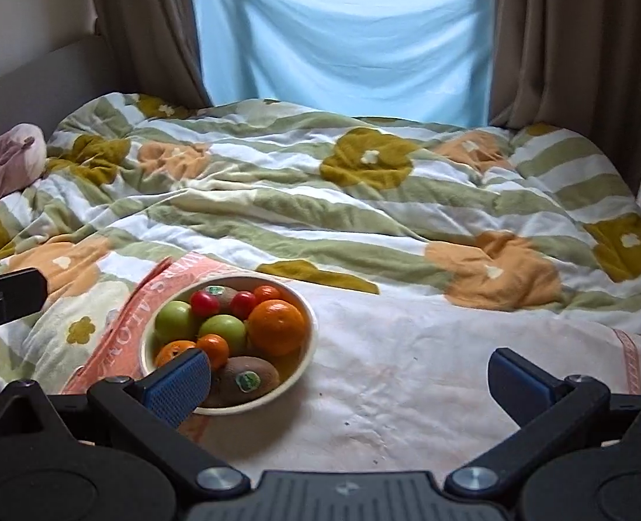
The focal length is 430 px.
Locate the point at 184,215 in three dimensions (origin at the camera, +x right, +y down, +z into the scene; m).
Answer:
(-0.343, -0.112, 1.057)

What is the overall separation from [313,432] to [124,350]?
0.256 metres

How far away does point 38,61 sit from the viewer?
118.4 cm

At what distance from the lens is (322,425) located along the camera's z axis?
16.06 inches

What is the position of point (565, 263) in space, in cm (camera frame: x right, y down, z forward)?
(50.0, 0.8, 79.4)

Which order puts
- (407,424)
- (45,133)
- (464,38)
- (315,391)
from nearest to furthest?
1. (407,424)
2. (315,391)
3. (45,133)
4. (464,38)

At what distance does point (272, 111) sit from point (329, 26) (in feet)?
1.399

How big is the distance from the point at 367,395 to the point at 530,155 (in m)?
1.010

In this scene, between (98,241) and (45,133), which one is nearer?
(98,241)

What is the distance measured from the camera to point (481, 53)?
1.376 meters

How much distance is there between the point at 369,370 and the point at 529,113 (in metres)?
1.105

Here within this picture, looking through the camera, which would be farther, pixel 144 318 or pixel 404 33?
pixel 404 33

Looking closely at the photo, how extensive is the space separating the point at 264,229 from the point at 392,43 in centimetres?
94.0

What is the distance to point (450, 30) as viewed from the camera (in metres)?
1.358

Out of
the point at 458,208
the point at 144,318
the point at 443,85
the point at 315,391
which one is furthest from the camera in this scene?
the point at 443,85

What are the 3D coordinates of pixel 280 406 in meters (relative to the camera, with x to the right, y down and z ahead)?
(-0.042, 0.149, 0.427)

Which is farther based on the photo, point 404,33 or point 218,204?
point 404,33

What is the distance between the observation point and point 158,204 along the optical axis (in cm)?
108.7

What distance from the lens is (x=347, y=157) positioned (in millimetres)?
1148

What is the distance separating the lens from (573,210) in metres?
0.989

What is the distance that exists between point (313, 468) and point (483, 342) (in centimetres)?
24.1

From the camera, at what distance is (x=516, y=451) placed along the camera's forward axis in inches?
2.46

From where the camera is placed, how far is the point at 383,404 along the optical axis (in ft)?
1.386
